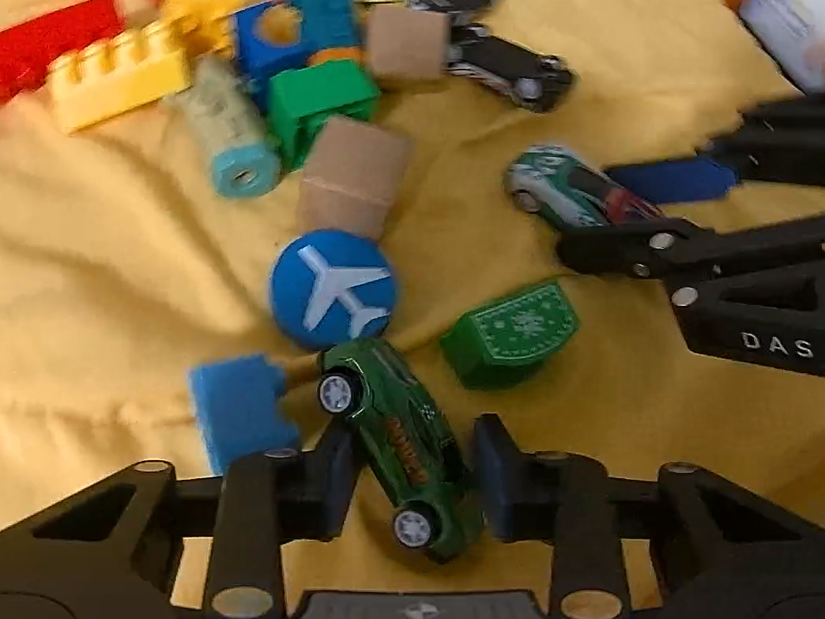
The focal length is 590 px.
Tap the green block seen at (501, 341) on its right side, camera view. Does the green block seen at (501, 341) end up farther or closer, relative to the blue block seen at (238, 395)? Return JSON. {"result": "closer"}
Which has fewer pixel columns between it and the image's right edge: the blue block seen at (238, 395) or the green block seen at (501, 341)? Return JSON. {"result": "the green block"}
